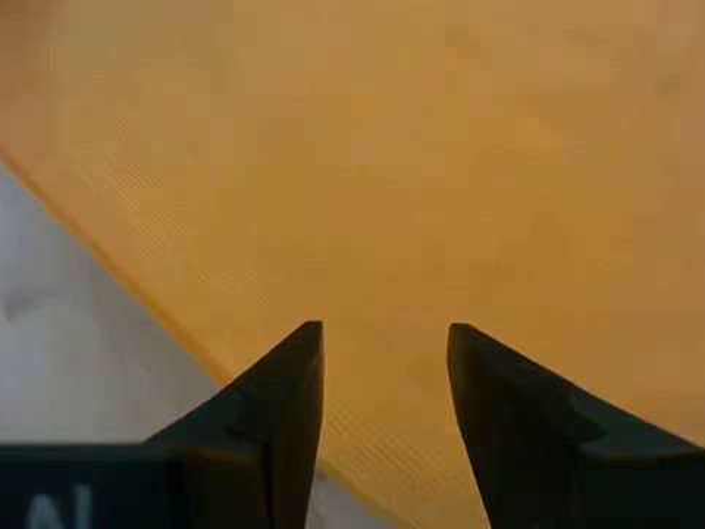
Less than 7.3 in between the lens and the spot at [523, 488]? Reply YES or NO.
YES
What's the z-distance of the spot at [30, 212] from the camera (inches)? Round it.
8 in
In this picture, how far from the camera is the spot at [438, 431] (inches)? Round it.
5 in
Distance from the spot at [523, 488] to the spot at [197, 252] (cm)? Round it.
14 cm
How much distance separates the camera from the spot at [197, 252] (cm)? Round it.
17 cm
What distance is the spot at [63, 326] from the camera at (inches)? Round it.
7 in
